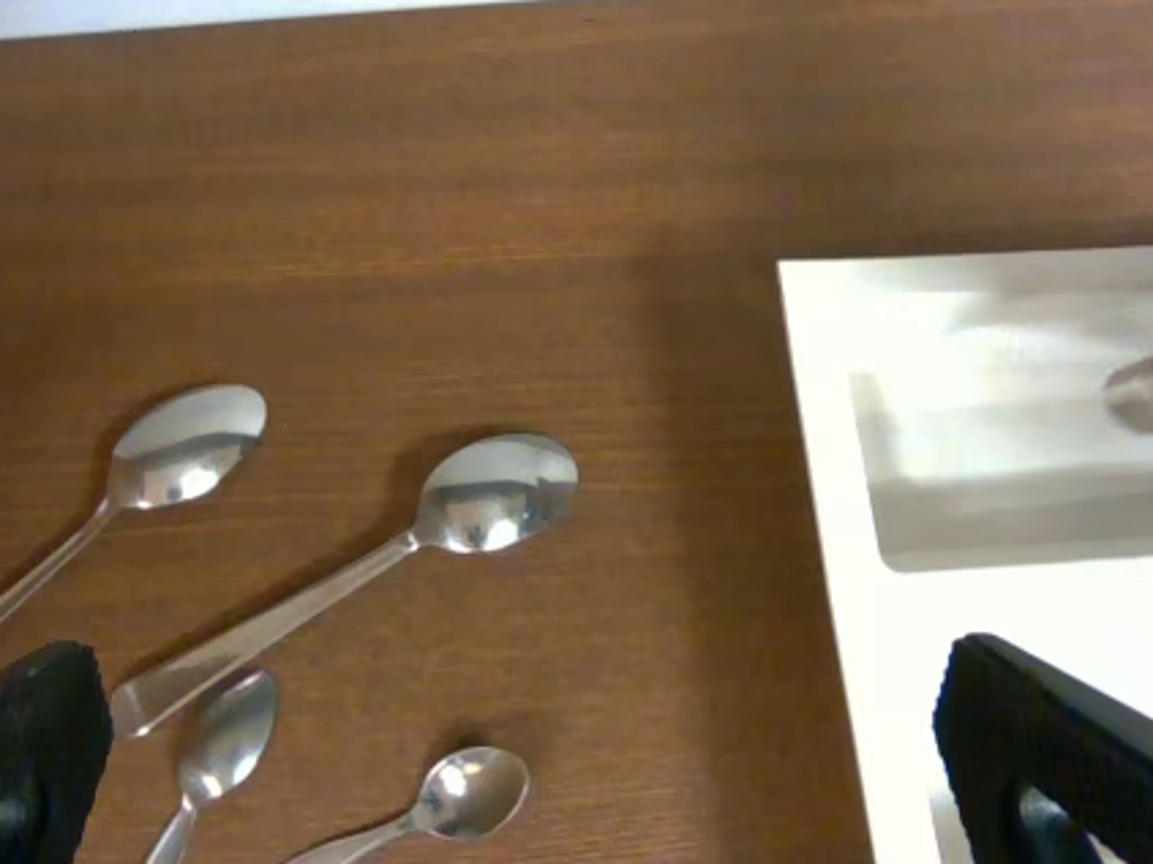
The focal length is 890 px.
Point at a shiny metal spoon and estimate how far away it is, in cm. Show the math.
Location: (233, 729)
Opposite edges: (180, 751), (238, 786)
Apparent size = sqrt((238 - 180)**2 + (786 - 751)**2) = 68 px
Physical size ~ 2.4 cm
Depth = focal length * physical size / apparent size = 890 * 2.4 / 68 = 31.4 cm
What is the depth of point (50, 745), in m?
0.085
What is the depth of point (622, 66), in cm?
42.3
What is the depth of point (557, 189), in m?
0.395
